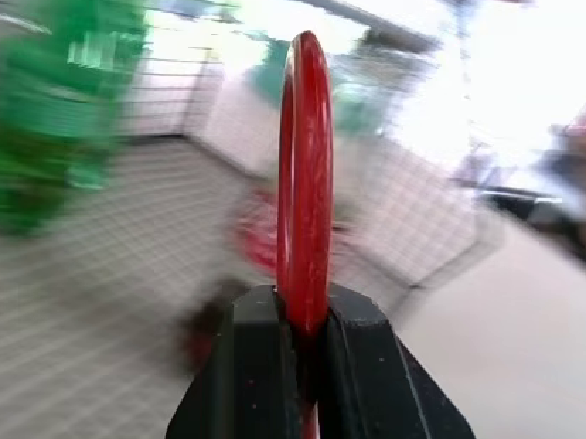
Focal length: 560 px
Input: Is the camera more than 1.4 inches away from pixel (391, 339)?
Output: Yes
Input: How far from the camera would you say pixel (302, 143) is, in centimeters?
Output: 8.0 centimeters
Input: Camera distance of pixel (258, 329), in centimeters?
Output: 7.3 centimeters
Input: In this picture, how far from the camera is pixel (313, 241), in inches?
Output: 3.1 inches
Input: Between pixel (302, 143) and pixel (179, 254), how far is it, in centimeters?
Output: 29.3 centimeters
